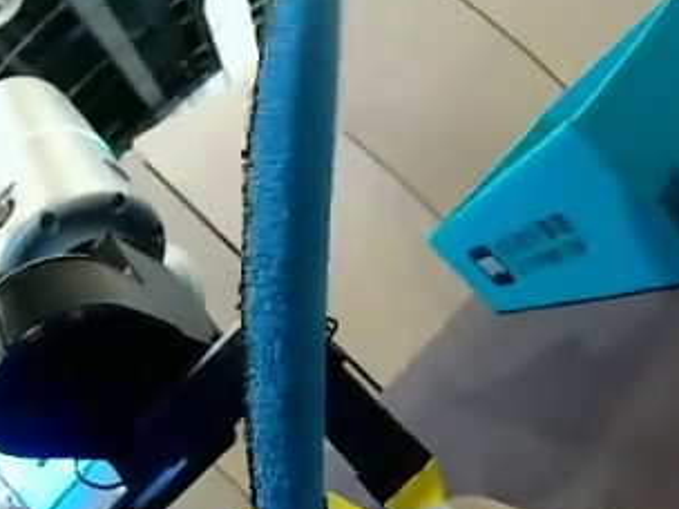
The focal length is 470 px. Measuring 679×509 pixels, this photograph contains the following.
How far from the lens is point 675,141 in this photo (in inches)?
11.00

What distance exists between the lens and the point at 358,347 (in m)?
1.63

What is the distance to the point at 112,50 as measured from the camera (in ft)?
15.36

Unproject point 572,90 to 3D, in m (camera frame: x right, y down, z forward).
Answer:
(0.322, -0.237, 0.570)

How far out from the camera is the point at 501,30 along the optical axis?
1764 mm

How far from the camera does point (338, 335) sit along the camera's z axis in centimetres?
161.5

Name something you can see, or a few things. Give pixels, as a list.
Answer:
- insole (295,289)

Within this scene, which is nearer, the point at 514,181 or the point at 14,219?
the point at 14,219

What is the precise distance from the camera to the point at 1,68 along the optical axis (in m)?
3.82

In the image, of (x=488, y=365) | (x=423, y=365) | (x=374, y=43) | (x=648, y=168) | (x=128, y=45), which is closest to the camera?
(x=648, y=168)

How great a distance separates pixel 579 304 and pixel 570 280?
0.03 m

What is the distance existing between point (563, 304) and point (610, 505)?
11.23 inches

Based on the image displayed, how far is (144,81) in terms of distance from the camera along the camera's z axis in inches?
205.81

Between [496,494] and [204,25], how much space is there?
19.567ft

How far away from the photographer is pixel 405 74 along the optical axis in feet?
6.11

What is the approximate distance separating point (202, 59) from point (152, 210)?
592.1cm

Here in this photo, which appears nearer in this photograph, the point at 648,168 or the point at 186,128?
the point at 648,168

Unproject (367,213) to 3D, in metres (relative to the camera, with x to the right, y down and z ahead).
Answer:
(0.109, -0.162, 1.834)
